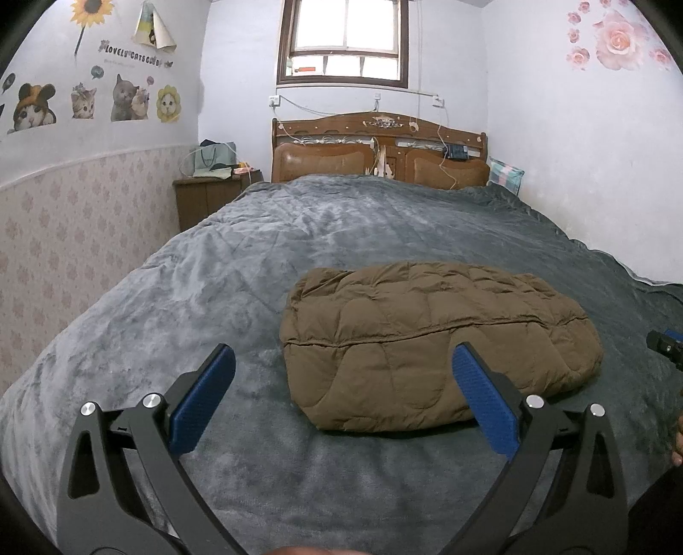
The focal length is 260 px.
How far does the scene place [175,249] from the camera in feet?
2.099

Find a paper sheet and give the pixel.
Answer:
(154, 25)

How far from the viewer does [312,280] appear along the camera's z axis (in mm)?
423

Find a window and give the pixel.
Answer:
(345, 41)

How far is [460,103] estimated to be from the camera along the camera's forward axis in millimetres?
1824

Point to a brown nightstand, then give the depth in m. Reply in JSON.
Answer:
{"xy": [209, 198], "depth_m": 1.794}

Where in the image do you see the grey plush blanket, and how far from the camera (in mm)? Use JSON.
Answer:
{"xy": [239, 273], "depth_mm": 538}

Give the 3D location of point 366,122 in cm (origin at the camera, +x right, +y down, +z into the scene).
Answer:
(21.0, -127.4, 193.9)

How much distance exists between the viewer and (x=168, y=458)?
0.131 ft

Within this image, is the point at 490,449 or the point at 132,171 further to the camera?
the point at 132,171

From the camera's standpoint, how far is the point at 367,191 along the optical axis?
5.047 feet

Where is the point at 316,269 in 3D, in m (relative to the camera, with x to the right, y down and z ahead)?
(-0.042, -0.006, 0.451)

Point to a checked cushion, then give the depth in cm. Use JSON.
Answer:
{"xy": [505, 177], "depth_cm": 163.1}

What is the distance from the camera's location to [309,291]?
0.400m

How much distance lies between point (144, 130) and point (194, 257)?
1492 mm

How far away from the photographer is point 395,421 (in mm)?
234

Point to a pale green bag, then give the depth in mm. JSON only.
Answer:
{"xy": [213, 155], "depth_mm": 1930}

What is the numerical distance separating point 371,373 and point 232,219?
2.850 ft

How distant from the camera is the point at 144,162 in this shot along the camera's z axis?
1305 millimetres

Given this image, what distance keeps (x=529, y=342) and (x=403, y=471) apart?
9.01 inches

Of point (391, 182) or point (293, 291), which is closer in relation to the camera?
point (293, 291)

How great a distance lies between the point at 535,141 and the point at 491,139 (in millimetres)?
641

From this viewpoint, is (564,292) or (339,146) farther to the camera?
(339,146)
